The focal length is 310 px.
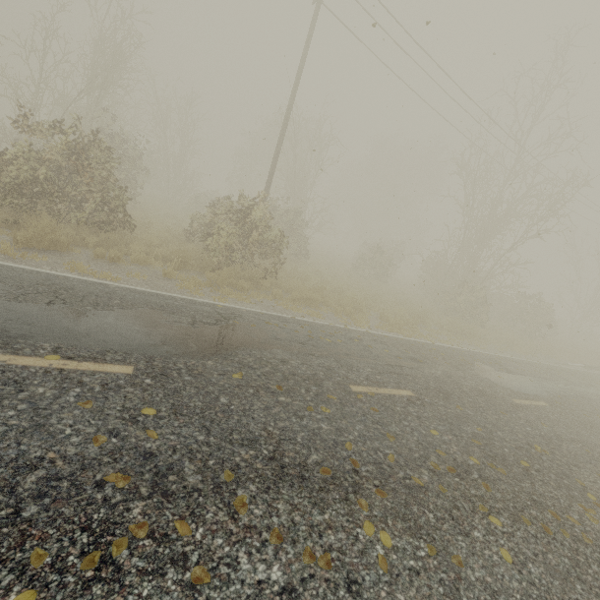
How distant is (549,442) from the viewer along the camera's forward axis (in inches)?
241

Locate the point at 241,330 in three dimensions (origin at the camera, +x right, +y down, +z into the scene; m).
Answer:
(-1.21, 0.65, 6.55)

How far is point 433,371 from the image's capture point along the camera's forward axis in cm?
794

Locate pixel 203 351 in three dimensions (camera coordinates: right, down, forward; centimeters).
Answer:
(-158, 85, 517)

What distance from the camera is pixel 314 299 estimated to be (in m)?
11.4

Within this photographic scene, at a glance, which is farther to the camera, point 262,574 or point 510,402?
point 510,402

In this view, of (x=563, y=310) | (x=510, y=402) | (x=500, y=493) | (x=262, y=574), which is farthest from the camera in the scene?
(x=563, y=310)

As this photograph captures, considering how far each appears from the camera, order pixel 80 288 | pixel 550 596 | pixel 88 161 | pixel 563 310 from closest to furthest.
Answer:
1. pixel 550 596
2. pixel 80 288
3. pixel 88 161
4. pixel 563 310

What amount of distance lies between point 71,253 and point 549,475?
37.6 ft

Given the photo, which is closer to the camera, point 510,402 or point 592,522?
point 592,522

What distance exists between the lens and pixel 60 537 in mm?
2186

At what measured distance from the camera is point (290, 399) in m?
4.63

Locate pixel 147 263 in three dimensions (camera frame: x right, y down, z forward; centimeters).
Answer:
(-470, -113, 980)

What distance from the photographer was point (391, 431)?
4.70 m

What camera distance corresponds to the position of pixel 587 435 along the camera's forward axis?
23.5 ft

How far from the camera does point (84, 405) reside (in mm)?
3287

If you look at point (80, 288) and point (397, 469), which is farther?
point (80, 288)

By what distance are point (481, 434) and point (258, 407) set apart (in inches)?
163

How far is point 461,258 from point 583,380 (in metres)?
9.10

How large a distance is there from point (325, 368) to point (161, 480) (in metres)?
3.68

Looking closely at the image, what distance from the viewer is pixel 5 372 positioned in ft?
11.2

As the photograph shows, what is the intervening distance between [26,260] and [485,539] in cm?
960

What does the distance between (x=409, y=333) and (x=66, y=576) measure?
1166cm
